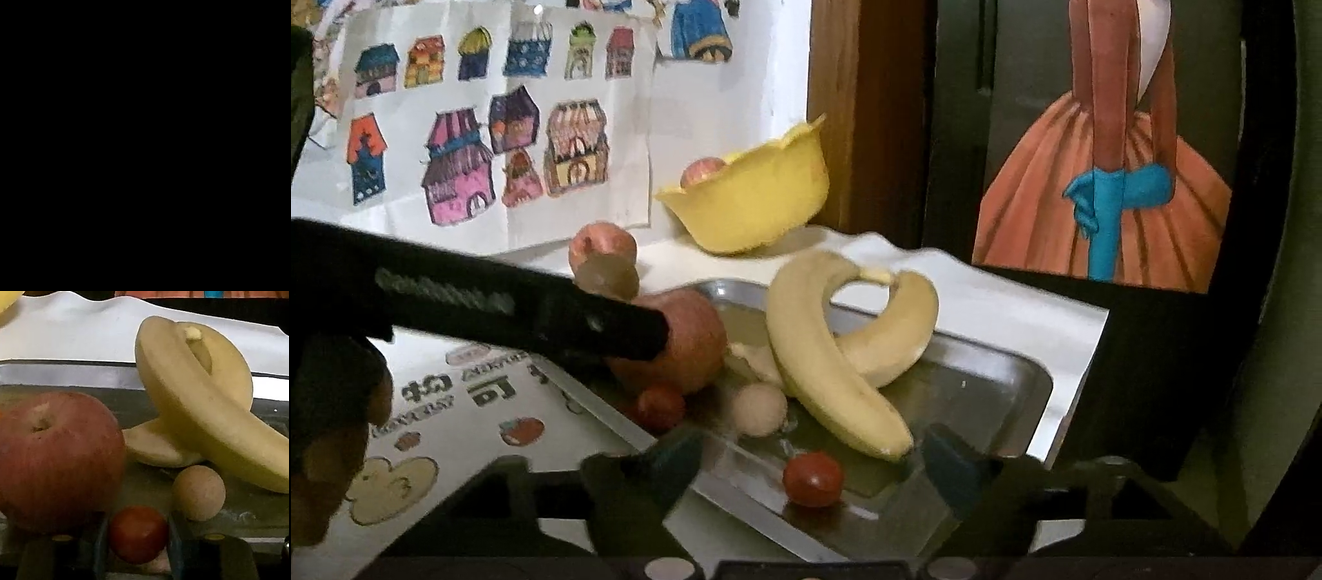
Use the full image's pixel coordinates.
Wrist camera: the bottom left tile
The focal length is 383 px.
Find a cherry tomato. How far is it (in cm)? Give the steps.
Pixel: (138, 533)
Endpoints: (138, 506), (138, 564)
Apparent size = 564 - 506 = 58 px
True size ≈ 2.4 cm
Depth = focal length · true size / apparent size = 383 · 2.4 / 58 = 15.8 cm
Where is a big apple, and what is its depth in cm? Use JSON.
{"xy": [51, 460], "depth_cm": 14.9}
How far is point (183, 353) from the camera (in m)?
0.206
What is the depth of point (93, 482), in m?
0.155
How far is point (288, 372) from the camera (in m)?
0.374
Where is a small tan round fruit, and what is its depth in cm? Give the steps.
Pixel: (198, 492)
Endpoints: (192, 467), (207, 520)
Apparent size = √((207 - 192)² + (520 - 467)²) = 55 px
True size ≈ 2.8 cm
Depth = focal length · true size / apparent size = 383 · 2.8 / 55 = 19.5 cm
